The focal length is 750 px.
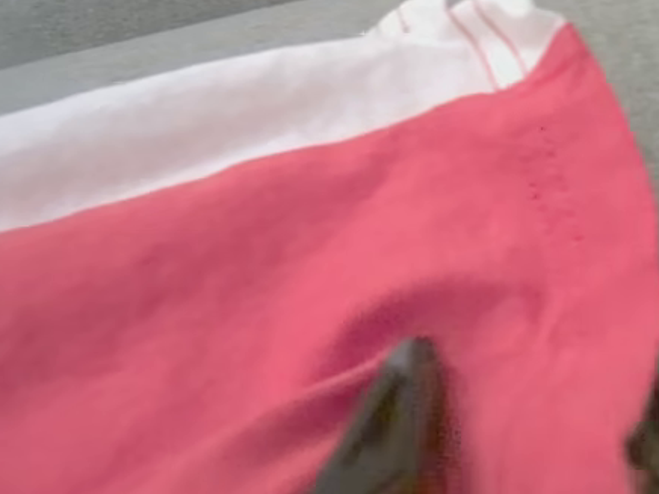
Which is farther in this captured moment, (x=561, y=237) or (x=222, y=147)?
(x=222, y=147)

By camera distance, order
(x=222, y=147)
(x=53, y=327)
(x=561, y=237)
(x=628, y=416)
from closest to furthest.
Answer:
(x=628, y=416)
(x=561, y=237)
(x=53, y=327)
(x=222, y=147)

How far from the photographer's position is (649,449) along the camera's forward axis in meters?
0.082

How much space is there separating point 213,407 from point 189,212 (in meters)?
0.040

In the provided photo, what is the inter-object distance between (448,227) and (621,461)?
51mm

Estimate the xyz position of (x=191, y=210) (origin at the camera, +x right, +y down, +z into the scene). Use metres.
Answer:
(-0.024, -0.006, 0.144)

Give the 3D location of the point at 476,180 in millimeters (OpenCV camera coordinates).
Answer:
(25, -11, 126)

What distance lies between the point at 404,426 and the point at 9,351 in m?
0.074

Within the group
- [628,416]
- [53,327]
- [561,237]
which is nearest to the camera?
[628,416]

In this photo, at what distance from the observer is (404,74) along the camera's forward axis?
150mm

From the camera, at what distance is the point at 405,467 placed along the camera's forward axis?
90 mm

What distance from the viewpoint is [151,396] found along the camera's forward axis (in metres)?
0.124

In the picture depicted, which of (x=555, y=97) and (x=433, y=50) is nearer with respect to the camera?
(x=555, y=97)

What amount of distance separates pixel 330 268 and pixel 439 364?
0.100ft

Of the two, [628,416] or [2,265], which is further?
[2,265]

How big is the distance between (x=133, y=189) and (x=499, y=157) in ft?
0.241

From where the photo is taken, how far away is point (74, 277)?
141 millimetres

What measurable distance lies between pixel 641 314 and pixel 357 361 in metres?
0.042

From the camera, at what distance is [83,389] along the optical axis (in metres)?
0.129

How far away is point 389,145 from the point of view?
5.51 inches

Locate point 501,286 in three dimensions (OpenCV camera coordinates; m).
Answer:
(0.025, 0.006, 0.110)

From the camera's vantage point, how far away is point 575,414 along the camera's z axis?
8.9cm

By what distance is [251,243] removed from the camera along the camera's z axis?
0.448 ft
